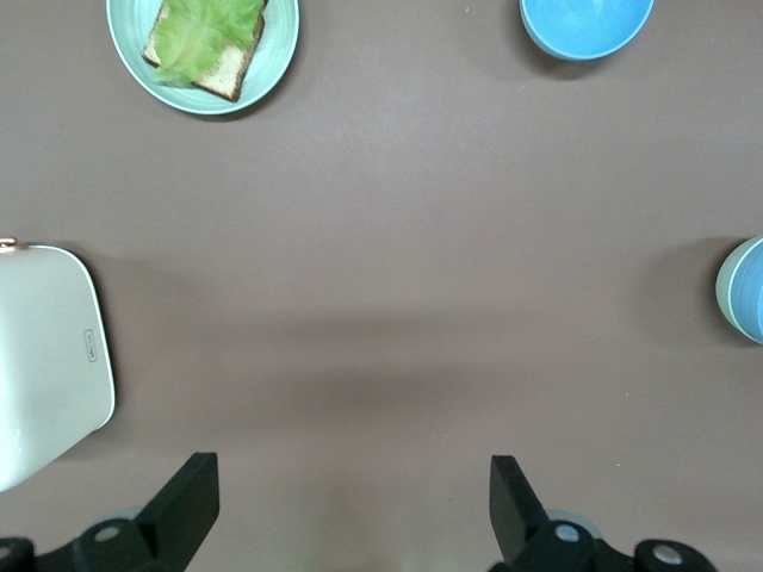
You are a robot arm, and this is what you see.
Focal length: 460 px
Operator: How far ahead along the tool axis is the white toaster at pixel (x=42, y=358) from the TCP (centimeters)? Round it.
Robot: 28 cm
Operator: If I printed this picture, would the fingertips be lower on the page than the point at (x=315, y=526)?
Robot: no
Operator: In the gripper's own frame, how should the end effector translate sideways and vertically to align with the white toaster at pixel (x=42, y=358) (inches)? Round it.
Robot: 13 in left; 1 in down
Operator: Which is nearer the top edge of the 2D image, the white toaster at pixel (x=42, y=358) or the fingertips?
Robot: the white toaster at pixel (x=42, y=358)
